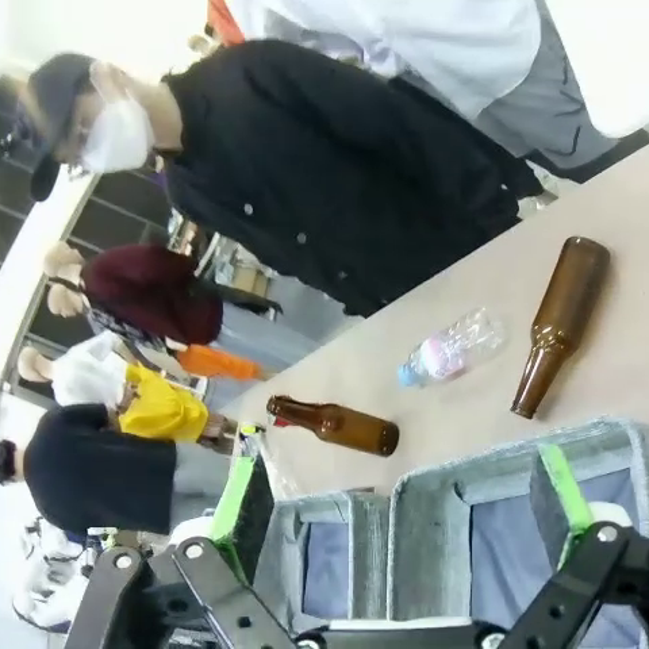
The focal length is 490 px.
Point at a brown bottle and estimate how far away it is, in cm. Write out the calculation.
Pixel: (579, 276)
Edge pixels: (523, 415), (592, 241)
Span in the image = sqrt((592 - 523)^2 + (415 - 241)^2) = 187 px
Real span ≈ 19.6 cm
Depth = focal length * real span / span in the image = 490 * 19.6 / 187 = 51.4 cm
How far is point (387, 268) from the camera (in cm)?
86.2
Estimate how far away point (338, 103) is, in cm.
69.5
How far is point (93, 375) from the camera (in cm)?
227.0
